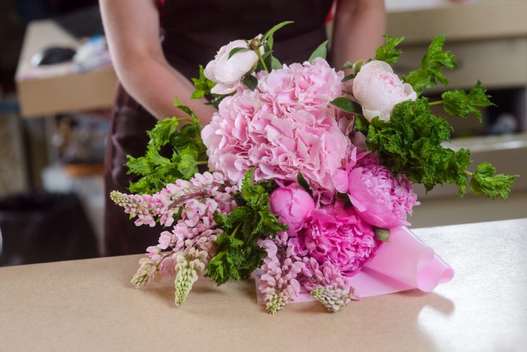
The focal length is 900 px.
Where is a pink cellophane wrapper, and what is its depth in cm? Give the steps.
Position in the image: (394, 268)
Endpoints: (258, 296), (442, 260)
Size in the image = sqrt((442 - 258)**2 + (296 - 260)**2) = 187 px
Actual size ~ 22.6 cm
Distance = focal length * actual size / size in the image = 900 * 22.6 / 187 = 108.8 cm
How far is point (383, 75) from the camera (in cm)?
105.2
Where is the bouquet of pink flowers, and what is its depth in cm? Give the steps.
Position in the image: (299, 172)
Endpoints: (136, 222), (488, 103)
Size in the image = sqrt((488 - 136)**2 + (222 - 103)**2) = 372 px
Actual size ~ 44.2 cm
Distance = focal length * actual size / size in the image = 900 * 44.2 / 372 = 106.9 cm
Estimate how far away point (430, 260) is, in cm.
106.2
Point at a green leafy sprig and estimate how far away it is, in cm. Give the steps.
Position in the image: (244, 233)
Endpoints: (219, 284), (264, 182)
Size in the image = sqrt((264 - 219)**2 + (284 - 182)**2) = 111 px
Actual size ~ 13.0 cm
Distance = focal length * actual size / size in the image = 900 * 13.0 / 111 = 105.4 cm
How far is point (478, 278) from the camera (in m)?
1.093
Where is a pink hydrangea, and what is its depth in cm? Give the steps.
Position in the image: (282, 127)
Endpoints: (208, 151), (339, 110)
Size in the image = sqrt((339 - 208)**2 + (151 - 110)**2) = 137 px
Actual size ~ 16.4 cm
Distance = focal length * actual size / size in the image = 900 * 16.4 / 137 = 107.7 cm
